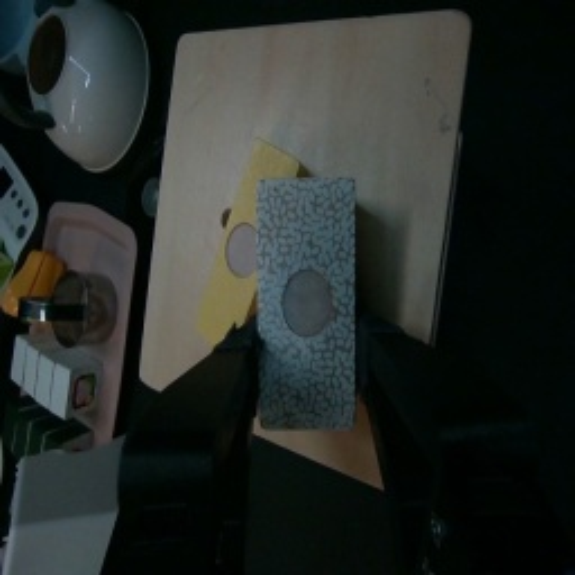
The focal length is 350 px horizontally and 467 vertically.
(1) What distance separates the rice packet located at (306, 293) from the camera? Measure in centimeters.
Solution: ~12.2 centimeters
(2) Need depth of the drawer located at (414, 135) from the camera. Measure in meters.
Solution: ~0.144 meters
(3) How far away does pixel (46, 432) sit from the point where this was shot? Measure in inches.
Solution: ~13.3 inches
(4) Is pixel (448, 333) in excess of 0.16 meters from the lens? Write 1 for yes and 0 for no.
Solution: 1
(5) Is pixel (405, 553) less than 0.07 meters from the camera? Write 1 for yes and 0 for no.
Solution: 0
